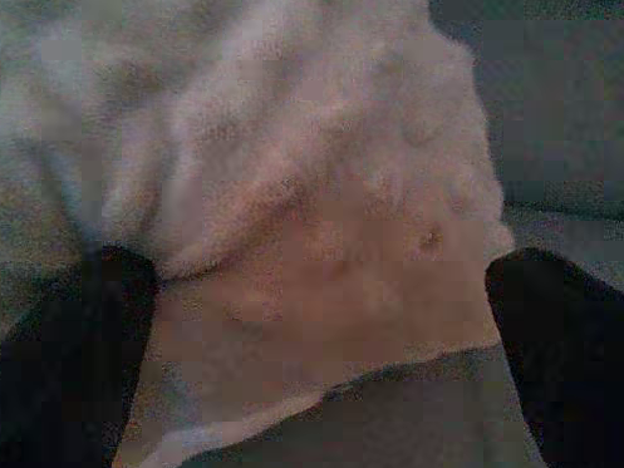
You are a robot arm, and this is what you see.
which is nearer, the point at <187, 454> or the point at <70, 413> Of the point at <187, 454> and the point at <70, 413>, the shallower in depth is the point at <70, 413>.
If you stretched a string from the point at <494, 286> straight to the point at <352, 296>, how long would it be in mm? Measured point to point, the point at <494, 286> and the point at <352, 296> are 30 mm apart.
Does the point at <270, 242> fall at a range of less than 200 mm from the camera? yes
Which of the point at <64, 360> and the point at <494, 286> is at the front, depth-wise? In the comparison between the point at <64, 360> and the point at <494, 286>, the closer to the camera is the point at <64, 360>.
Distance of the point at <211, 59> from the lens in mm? From the viewpoint of this photo, the point at <211, 59> is 95 mm away.
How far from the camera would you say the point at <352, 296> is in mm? The camera is separated from the point at <352, 296> by 116 mm.
